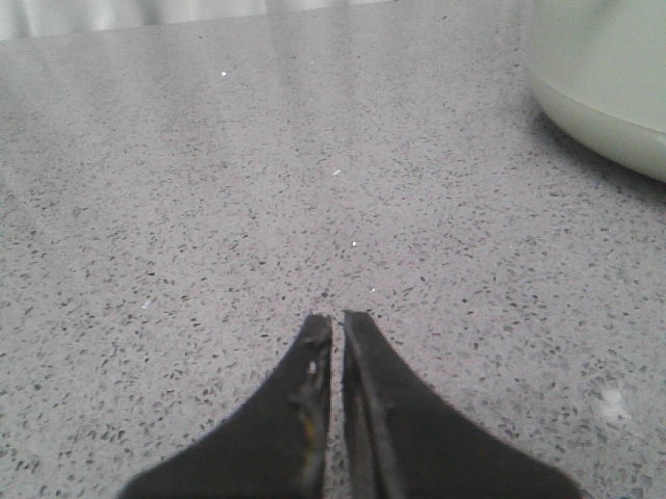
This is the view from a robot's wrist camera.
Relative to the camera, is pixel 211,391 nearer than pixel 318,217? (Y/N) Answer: Y
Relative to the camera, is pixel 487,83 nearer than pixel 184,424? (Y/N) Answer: N
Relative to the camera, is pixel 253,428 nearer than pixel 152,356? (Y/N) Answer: Y
